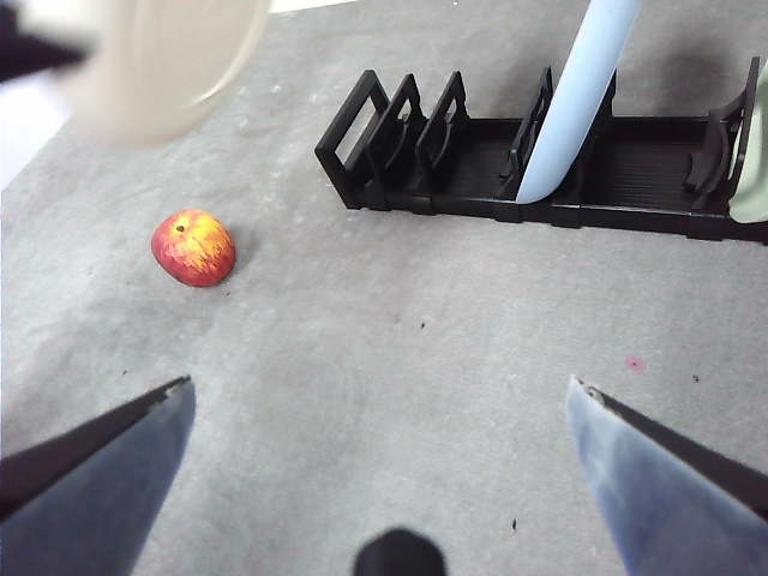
Relative to the gripper, how far over to the left or right is the apple?
[a] left by 187 millimeters
[b] right by 187 millimeters

a

find the forward offset of the apple from the fingertips along the tool axis
[a] 373 millimeters
[b] 198 millimeters
[c] 702 millimeters
[d] 106 millimeters

a

